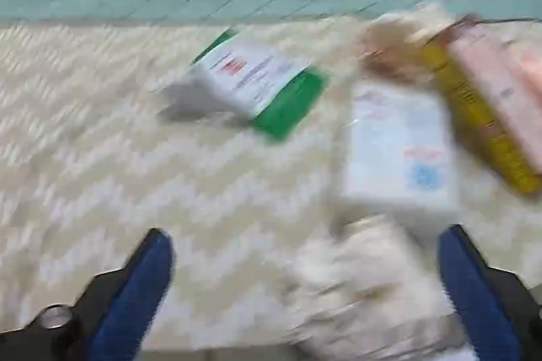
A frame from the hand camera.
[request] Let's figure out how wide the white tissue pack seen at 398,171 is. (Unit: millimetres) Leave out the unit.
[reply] 63
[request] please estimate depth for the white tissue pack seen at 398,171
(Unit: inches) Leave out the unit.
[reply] 8.3
